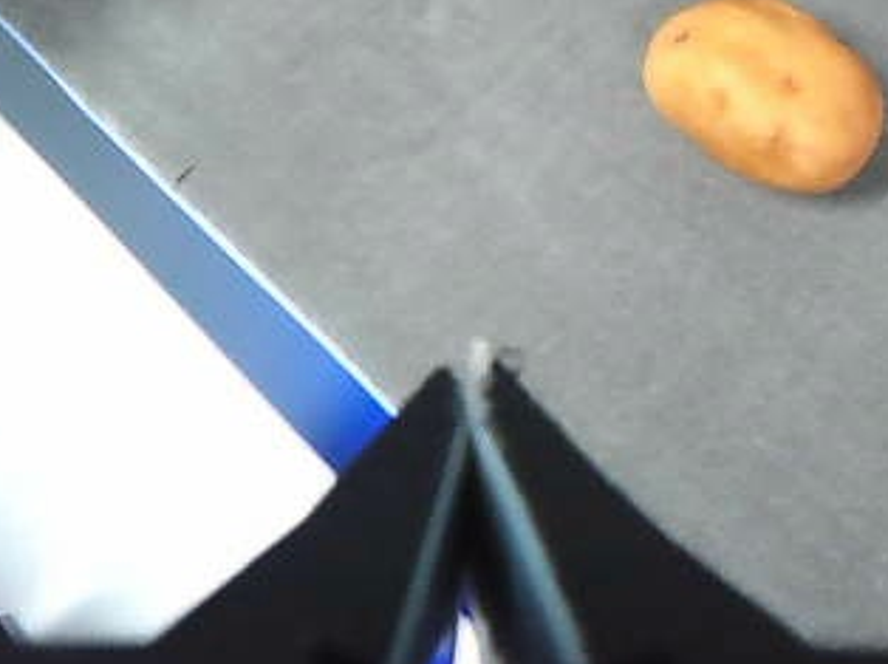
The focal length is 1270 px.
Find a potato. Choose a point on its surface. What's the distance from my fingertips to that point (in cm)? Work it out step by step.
Where the fingertips would meet: at (473, 396), depth ~ 13.4 cm
Potato: at (745, 72), depth ~ 45.4 cm
Forward = object depth - fingertip depth = 45.4 - 13.4 = 32.0 cm
Right of the fingertips ~ 9.6 cm
Down from the fingertips ~ -5.4 cm
Straight-line distance = sqrt(forward**2 + right**2 + down**2) = sqrt(32.0**2 + 9.6**2 + (-5.4)**2) = 33.8 cm
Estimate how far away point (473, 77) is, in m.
0.537
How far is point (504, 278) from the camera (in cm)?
49.3
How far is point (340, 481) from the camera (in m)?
0.102
